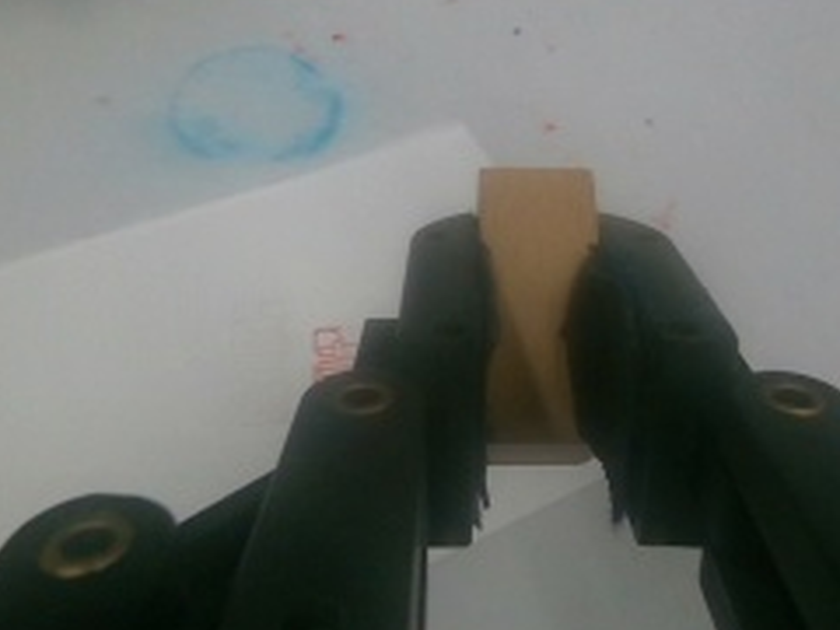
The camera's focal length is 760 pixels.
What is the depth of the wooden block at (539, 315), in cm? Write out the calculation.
Real span ≈ 3.8 cm
Opposite edges: (539, 169), (539, 463)
Apparent span = 463 − 169 = 294 px
Depth = focal length × real span / apparent span = 760 × 3.8 / 294 = 9.8 cm
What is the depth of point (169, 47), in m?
0.227
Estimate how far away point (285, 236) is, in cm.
19.6
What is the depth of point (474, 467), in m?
0.078
